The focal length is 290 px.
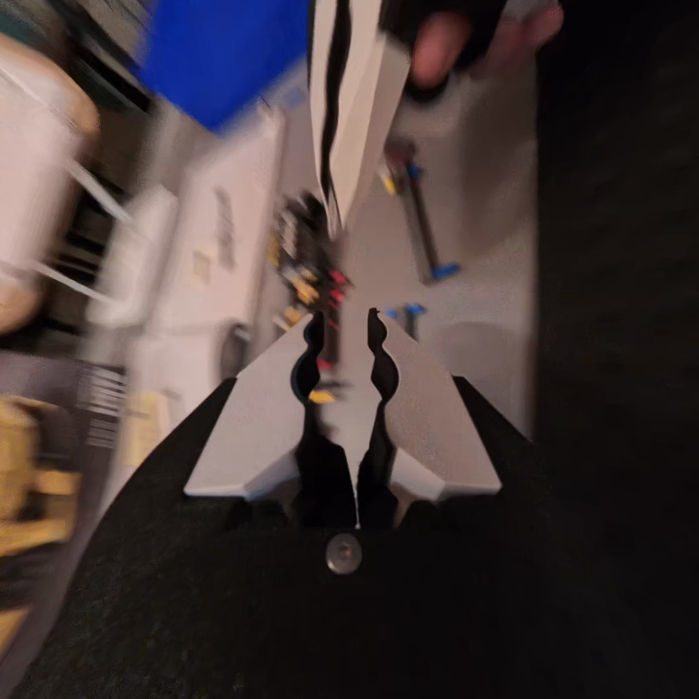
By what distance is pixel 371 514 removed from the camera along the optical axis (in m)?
0.179

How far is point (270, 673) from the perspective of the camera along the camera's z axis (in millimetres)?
38

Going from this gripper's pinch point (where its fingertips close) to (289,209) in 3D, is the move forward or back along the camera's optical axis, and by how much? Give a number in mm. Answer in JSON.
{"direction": "forward", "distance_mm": 101}

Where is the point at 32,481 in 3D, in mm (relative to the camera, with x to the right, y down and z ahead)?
(-318, 132, 294)

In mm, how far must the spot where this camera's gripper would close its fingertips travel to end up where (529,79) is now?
198

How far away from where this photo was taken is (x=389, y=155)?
0.237 m

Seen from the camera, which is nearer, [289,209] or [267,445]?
[267,445]

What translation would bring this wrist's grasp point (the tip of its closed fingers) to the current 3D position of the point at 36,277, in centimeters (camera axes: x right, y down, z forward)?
(-36.7, -6.9, 19.1)

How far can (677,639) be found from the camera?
9.7 cm

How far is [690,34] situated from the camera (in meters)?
0.129

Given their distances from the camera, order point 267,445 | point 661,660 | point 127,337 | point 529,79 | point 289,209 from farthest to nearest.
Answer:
point 127,337
point 289,209
point 529,79
point 661,660
point 267,445

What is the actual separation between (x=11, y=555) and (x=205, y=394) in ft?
0.783

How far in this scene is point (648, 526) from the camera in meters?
0.106

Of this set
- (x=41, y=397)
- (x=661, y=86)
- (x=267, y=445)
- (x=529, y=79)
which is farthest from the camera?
(x=41, y=397)

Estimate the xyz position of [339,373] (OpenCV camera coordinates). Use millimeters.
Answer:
(-7, 18, 217)

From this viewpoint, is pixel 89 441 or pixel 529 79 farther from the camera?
pixel 89 441

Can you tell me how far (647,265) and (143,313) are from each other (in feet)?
1.702

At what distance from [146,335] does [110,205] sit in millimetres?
239

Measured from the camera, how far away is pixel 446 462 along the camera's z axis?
0.069m

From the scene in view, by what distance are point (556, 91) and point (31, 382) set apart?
50.6cm

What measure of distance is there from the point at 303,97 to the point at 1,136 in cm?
33.7

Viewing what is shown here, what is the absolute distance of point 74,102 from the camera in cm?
36.3

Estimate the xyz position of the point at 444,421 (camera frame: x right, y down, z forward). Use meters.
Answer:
(0.026, 0.020, 0.080)

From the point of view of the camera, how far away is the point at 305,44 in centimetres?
33.0

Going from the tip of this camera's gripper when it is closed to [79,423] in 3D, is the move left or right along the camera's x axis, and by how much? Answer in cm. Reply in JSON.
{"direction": "left", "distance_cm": 30.8}

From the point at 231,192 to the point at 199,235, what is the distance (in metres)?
0.069

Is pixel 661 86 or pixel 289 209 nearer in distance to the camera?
pixel 661 86
